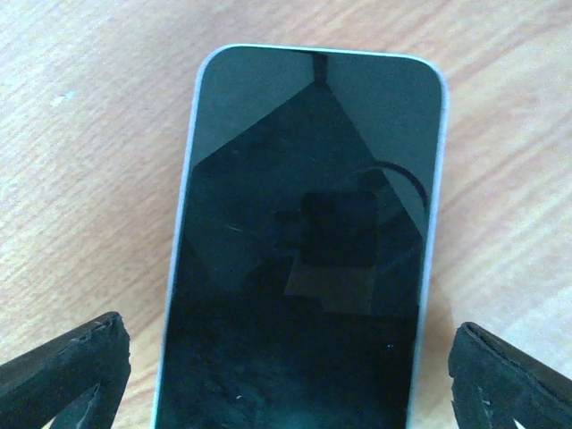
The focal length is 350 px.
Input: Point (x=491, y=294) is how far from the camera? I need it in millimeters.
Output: 99 mm
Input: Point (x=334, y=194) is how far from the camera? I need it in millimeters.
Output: 99 mm
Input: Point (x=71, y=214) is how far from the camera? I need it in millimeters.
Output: 115 mm
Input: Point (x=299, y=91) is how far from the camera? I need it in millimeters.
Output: 100 mm
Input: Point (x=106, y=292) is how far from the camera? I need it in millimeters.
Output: 113 mm
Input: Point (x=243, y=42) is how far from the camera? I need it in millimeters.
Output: 109 mm
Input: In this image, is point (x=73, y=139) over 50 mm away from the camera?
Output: yep
